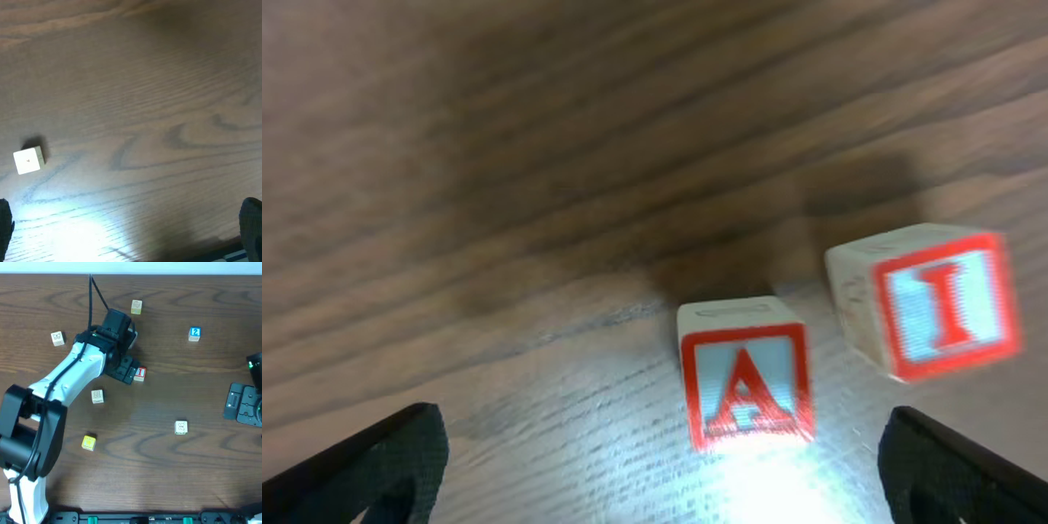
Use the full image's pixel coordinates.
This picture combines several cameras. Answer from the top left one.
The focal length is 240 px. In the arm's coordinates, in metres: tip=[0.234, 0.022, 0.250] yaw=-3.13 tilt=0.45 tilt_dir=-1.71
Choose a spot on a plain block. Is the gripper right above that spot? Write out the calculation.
Plain block: pixel (28, 159)
Going straight down, the gripper lands at: (110, 155)
Error right in the picture ~ -0.111 m
Error up in the picture ~ -0.002 m
Picture right, in the arm's axes = (cos(yaw), sin(yaw)) = (cos(-3.13), sin(-3.13)) = (-1.000, -0.012)
Picture up, in the arm's axes = (-sin(yaw), cos(yaw)) = (0.012, -1.000)
Move = error right * picture right + error up * picture up = -0.111 * (-1.000, -0.012) + (-0.002) * (0.012, -1.000) = (0.111, 0.003) m
New position = tip + move = (0.234, 0.022) + (0.111, 0.003) = (0.345, 0.025) m
Length of the move = sqrt(0.111**2 + 0.003**2) = 0.111 m
Lined up (within 0.02 m)? 0.111 >= 0.02, so no
